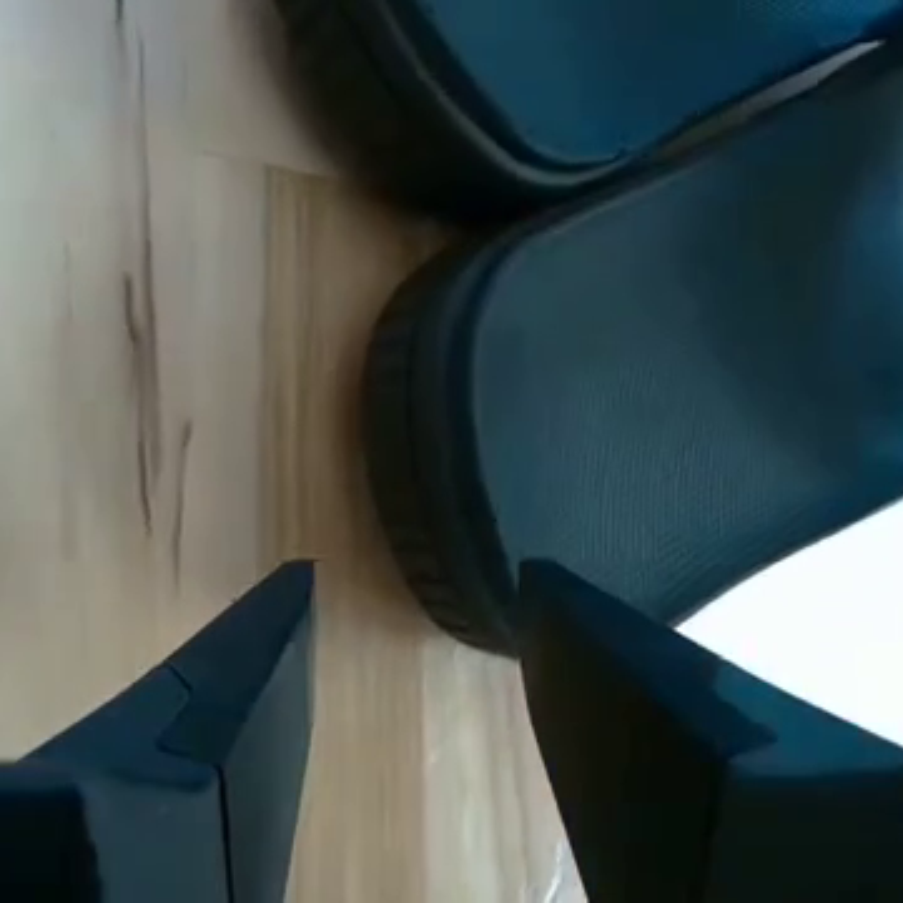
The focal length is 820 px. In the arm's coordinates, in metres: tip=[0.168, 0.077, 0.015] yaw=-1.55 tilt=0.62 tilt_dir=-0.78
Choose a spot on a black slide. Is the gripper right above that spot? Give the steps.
Black slide: at (728, 354)
Going straight down, the gripper lands at: (329, 573)
Error right in the image ≈ 0.076 m
Error up in the image ≈ 0.040 m
Image right, in the arm's axes = (cos(yaw), sin(yaw)) = (cos(-1.55), sin(-1.55)) = (0.021, -1.000)
Image up, in the arm's axes = (-sin(yaw), cos(yaw)) = (1.000, 0.021)
Move = error right * image right + error up * image up = 0.076 * (0.021, -1.000) + 0.040 * (1.000, 0.021) = (0.042, -0.075) m
Goal = tip + move = (0.168, 0.077) + (0.042, -0.075) = (0.210, 0.002) m
Length of the move = sqrt(0.042^2 + (-0.075)^2) = 0.086 m
Lined up (within 0.02 m)? 0.086 >= 0.02, so no
